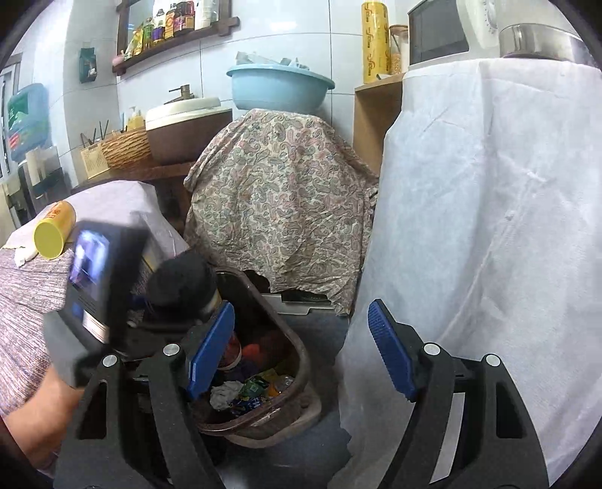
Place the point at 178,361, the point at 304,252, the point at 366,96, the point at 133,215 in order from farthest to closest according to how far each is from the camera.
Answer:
the point at 366,96 → the point at 304,252 → the point at 133,215 → the point at 178,361

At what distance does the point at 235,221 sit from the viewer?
2.204 feet

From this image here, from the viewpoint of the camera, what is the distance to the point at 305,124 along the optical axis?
533mm

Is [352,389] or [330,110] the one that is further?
[330,110]

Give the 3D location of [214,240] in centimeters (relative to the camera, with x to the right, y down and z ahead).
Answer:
(-27.3, -1.0, 69.5)

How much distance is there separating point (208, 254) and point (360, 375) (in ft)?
1.931

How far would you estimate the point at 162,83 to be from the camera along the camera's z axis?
2.626ft

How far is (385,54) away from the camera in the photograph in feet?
1.820

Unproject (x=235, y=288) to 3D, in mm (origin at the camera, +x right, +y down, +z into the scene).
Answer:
(-131, 90, 445)

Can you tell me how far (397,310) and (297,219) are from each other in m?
0.421

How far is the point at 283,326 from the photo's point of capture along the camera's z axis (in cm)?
33.6

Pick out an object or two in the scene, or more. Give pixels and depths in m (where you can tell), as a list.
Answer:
- dark brown trash bin [301,361]: 0.286 m
- cloth-covered counter [23,293]

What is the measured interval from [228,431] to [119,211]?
1.293 feet

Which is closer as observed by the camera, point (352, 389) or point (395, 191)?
point (395, 191)

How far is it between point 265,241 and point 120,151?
25.52 inches

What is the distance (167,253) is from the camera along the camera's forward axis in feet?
1.191

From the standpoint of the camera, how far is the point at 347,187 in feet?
2.049

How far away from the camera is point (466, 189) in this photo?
17.1cm
